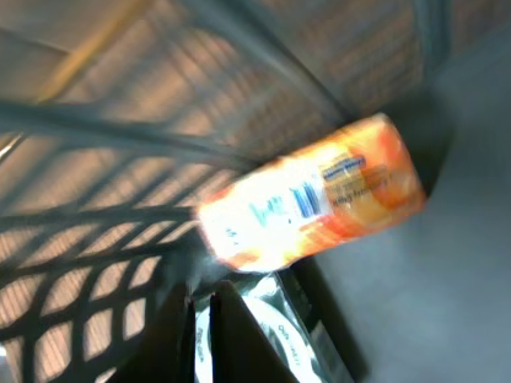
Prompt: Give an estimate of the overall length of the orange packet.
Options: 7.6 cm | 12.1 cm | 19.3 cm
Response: 7.6 cm

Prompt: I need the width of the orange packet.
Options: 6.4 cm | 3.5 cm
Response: 3.5 cm

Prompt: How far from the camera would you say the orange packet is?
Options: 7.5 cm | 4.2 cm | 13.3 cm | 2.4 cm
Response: 13.3 cm

